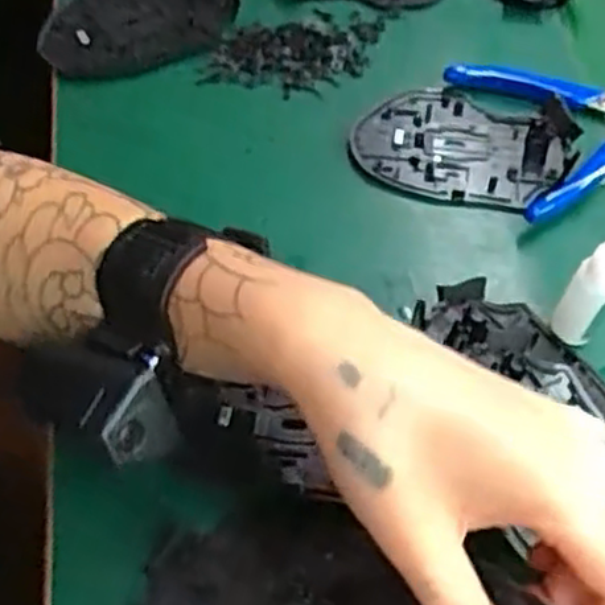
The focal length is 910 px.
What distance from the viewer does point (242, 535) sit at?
371mm

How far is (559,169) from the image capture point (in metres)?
0.481

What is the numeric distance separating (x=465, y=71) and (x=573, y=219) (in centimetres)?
10.9

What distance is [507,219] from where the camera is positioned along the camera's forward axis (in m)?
0.470

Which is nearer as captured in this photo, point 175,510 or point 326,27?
point 175,510

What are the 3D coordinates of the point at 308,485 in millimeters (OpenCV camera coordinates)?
(2, 75, 372)

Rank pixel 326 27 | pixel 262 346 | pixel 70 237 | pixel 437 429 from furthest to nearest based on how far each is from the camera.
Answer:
1. pixel 326 27
2. pixel 70 237
3. pixel 262 346
4. pixel 437 429

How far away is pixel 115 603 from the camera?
1.192ft

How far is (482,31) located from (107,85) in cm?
21.8

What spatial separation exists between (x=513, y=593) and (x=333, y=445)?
80mm

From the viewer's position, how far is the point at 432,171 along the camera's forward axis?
48.3 centimetres

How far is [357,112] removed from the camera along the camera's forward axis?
1.677 feet

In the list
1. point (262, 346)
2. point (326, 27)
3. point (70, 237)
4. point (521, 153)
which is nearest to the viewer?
point (262, 346)

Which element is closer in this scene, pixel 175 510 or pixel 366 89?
pixel 175 510

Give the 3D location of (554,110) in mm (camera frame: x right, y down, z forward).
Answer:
(139, -106, 503)

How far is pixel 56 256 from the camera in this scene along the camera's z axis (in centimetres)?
36.1

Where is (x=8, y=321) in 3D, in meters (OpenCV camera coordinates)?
(-0.122, 0.008, 0.390)

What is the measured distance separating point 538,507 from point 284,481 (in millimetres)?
135

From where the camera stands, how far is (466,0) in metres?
0.563

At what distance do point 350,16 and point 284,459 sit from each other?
0.295m

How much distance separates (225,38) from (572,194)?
21.9 centimetres

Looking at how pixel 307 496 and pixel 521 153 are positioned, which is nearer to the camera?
pixel 307 496

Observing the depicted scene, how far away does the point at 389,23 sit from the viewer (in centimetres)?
55.4
